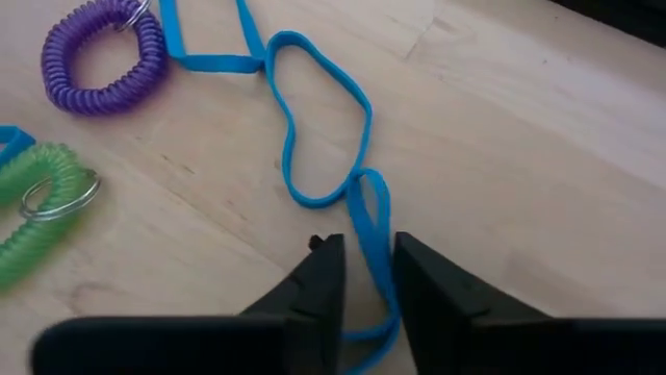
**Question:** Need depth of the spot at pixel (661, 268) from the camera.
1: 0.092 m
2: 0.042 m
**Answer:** 1

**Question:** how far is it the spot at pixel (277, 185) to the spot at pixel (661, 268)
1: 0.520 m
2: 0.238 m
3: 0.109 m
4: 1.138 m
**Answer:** 3

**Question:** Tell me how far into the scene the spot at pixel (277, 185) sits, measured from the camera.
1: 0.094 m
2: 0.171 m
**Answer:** 1

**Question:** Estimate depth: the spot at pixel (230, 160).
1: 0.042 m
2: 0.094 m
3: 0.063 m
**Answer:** 2

